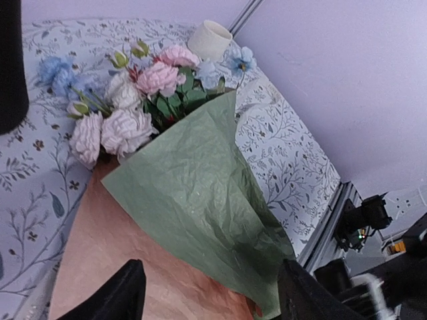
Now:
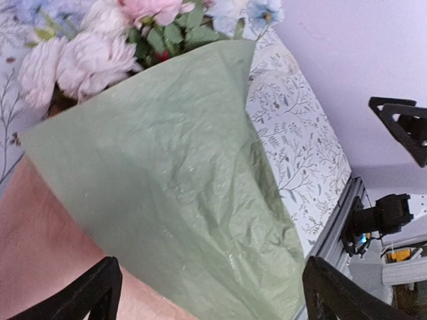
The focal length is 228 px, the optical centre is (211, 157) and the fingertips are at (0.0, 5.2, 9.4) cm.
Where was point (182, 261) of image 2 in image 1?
[202, 251]
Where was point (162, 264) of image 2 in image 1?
[190, 251]
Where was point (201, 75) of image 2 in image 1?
[198, 130]
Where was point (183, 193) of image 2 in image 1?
[194, 209]
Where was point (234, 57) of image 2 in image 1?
[219, 110]
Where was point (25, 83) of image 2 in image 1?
[78, 147]
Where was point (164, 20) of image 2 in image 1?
[167, 93]
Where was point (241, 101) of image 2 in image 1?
[227, 144]
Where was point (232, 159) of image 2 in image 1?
[225, 184]
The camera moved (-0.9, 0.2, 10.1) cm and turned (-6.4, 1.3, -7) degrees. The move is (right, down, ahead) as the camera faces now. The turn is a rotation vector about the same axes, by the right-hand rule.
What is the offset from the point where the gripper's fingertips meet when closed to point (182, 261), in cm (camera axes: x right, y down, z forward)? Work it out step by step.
Match in image 1: (202, 251)
Lens distortion: significant, but it mostly cancels in the depth
Without the rotation = (202, 251) rotated by (6.4, -1.3, 7) degrees = (188, 221)
Disparity in y = 221 - 261 = -40 px
Pixels from centre = 221 - 157 = 64 px
Depth = (focal length · move down - pixels from centre · move ahead) / disparity = (228 · 0.2 - 64 · 10.1) / (-40) = (45.6 - 646.4) / (-40) = -600.8 / (-40) = 15.0 cm
Right of the camera ≈ -2.0 cm
Down from the camera ≈ 7.4 cm
From the fingertips = (right, down, depth) - fingertips = (-2.0, 7.4, 15.0) - (0.0, 5.2, 9.4) = (-2.0, 2.2, 5.6) cm
Between the fingers? no
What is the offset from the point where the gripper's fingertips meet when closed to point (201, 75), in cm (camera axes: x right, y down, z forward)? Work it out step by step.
Match in image 1: (198, 130)
Lens distortion: too large to triangulate
Estimated depth ≈ 18.8 cm
Right of the camera ≈ -0.8 cm
Down from the camera ≈ -7.0 cm
From the fingertips = (right, down, depth) - fingertips = (-0.8, -7.0, 18.8) - (0.0, 5.2, 9.4) = (-0.8, -12.2, 9.4) cm
Between the fingers? no
